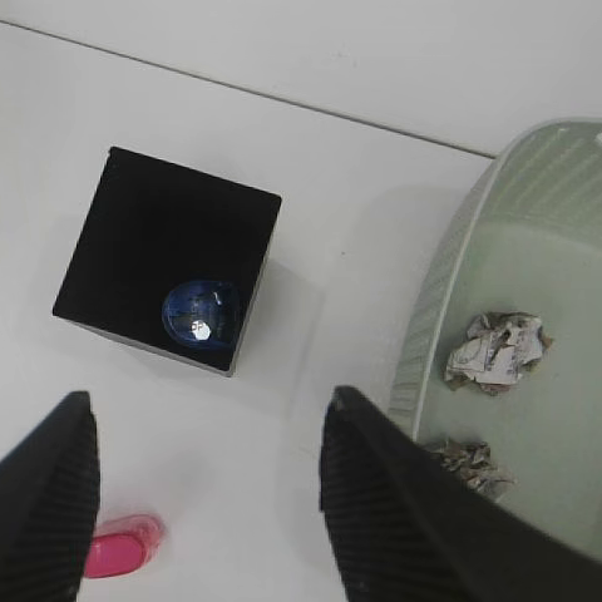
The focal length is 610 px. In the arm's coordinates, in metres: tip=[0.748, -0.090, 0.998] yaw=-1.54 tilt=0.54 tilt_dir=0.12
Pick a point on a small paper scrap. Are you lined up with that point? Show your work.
Small paper scrap: at (506, 345)
Spot straight below the gripper: (216, 375)
Gap right in the picture: about 0.137 m
Gap up in the picture: about 0.011 m
Picture right, in the arm's axes = (cos(yaw), sin(yaw)) = (cos(-1.54), sin(-1.54)) = (0.031, -1.000)
Picture up, in the arm's axes = (-sin(yaw), cos(yaw)) = (1.000, 0.031)
Move = gap right * picture right + gap up * picture up = 0.137 * (0.031, -1.000) + 0.011 * (1.000, 0.031) = (0.015, -0.137) m
New position = tip + move = (0.748, -0.090) + (0.015, -0.137) = (0.763, -0.227) m
Length of the move = sqrt(0.015^2 + (-0.137)^2) = 0.138 m
Lined up (within 0.02 m)? 0.138 >= 0.02, so no
